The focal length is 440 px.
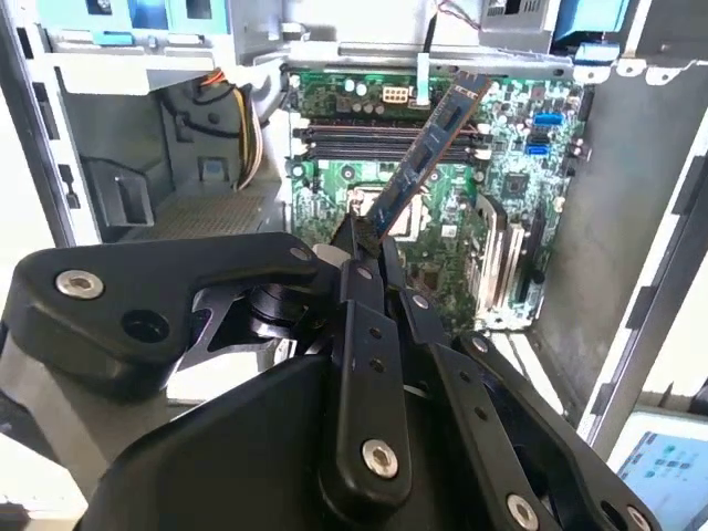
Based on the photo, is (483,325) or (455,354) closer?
(455,354)

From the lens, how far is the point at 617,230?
0.32m

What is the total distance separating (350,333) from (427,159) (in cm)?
8.5

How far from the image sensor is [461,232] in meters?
0.40

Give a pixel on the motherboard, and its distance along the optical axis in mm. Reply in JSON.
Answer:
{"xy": [498, 155], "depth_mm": 372}

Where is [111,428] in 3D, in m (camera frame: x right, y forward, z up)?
(-0.034, 0.061, -0.023)

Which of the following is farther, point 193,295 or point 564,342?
point 564,342

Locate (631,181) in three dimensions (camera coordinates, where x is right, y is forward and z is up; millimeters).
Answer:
(194, 302, 58)

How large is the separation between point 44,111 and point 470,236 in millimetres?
301

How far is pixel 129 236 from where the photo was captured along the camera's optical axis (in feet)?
0.92

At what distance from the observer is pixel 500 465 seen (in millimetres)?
71

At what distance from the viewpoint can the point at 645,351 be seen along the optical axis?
27.4 centimetres

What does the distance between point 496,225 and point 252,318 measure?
26.2cm

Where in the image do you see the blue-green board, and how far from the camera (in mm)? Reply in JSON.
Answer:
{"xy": [428, 153], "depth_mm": 152}

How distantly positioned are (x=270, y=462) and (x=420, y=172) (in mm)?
114

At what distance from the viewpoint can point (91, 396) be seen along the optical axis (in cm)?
6.3

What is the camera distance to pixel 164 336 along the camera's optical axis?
0.225ft

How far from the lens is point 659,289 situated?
0.830 feet

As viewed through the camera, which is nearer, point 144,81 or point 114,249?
point 114,249
